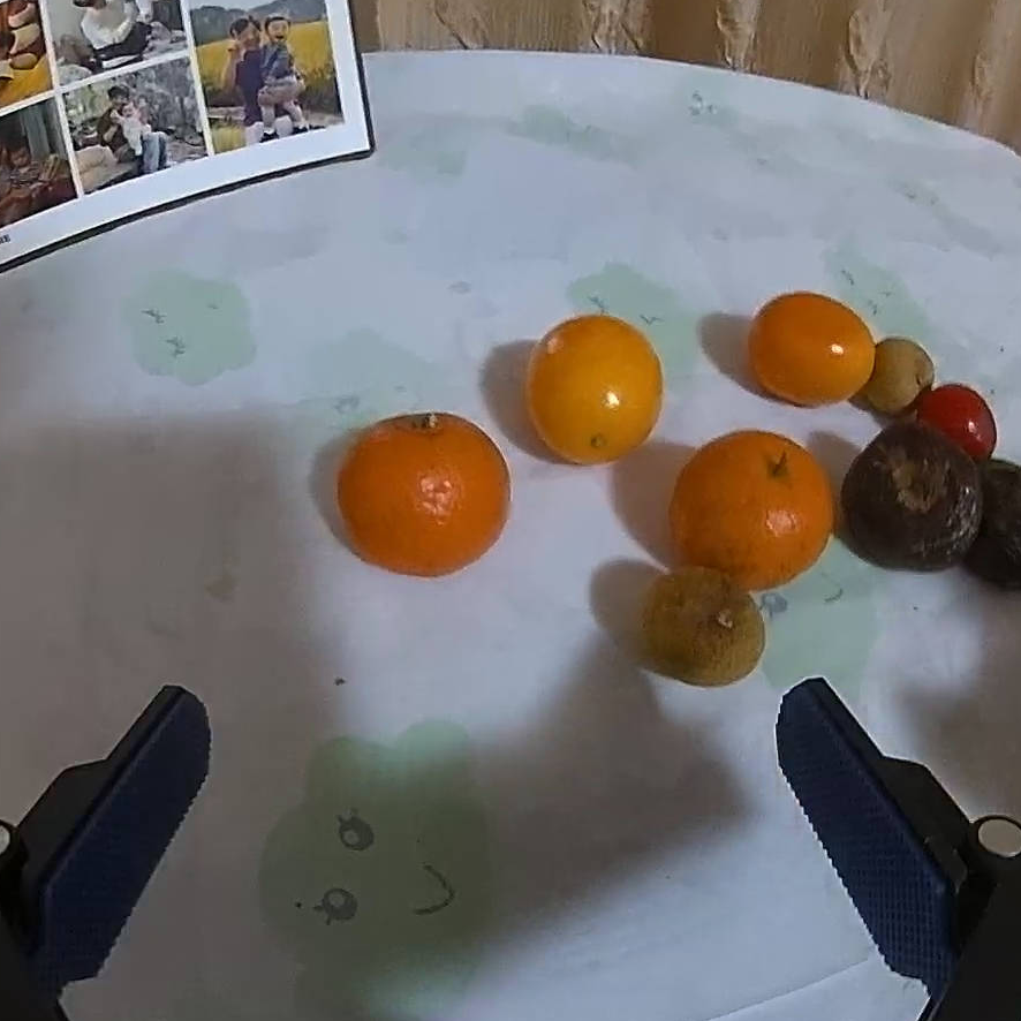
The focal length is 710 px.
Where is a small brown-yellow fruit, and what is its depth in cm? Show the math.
Pixel: (701, 627)
Opposite edges: (694, 685), (712, 569)
Size in pixels = sqrt((712 - 694)^2 + (685 - 569)^2) = 117 px
Real size: about 2.5 cm
Depth = focal length * real size / size in pixels = 710 * 2.5 / 117 = 15.2 cm
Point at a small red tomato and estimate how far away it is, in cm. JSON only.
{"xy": [954, 417], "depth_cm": 18.7}
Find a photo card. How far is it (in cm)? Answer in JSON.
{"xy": [74, 96], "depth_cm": 24.5}
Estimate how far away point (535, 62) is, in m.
0.39
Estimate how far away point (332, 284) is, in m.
0.25
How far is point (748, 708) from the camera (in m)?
0.15
